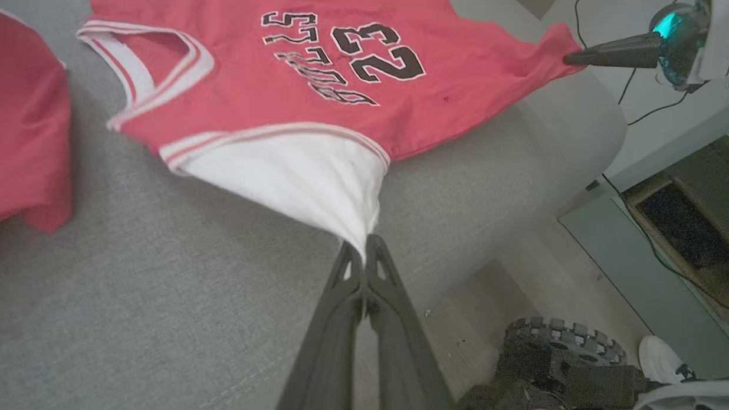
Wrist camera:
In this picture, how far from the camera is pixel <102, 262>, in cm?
17.3
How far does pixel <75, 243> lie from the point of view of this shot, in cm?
17.1
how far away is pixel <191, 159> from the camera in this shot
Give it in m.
0.167
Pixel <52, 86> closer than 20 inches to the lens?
Yep.
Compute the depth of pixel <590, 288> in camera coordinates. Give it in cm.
78.4
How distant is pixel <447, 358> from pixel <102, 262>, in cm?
59.7
